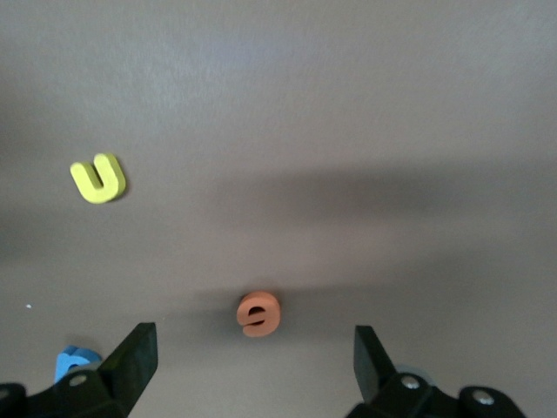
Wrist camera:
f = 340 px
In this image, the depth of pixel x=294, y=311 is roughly 206 mm.
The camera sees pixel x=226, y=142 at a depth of 184 mm.
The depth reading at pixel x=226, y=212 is 193 mm.
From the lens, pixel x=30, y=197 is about 194 mm away.
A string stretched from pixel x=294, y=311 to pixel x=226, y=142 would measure 108 mm.
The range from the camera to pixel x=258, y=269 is 201 mm.
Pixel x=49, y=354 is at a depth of 218 mm.
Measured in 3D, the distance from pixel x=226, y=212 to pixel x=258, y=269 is 39 mm.
